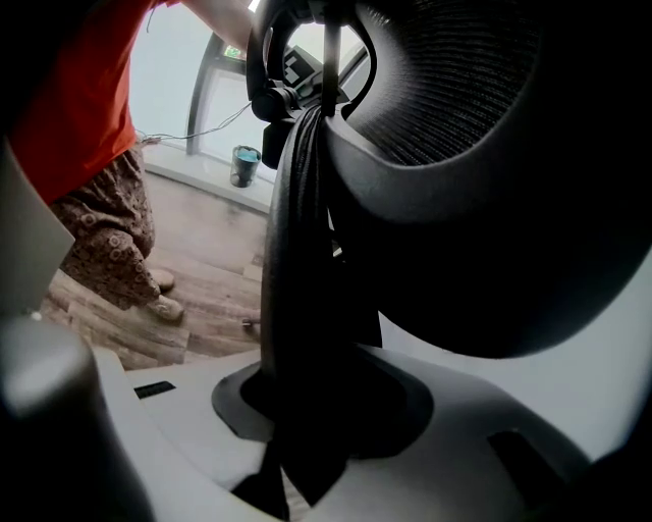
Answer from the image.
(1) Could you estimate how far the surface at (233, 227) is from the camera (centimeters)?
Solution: 106.1 cm
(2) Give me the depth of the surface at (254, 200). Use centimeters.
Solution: 117.8 cm
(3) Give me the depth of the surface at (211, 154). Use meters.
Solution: 1.038 m
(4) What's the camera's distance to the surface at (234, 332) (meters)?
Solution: 0.751 m
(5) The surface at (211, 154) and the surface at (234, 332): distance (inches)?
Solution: 59.3 in
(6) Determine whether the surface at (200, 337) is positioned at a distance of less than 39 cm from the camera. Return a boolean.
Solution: false
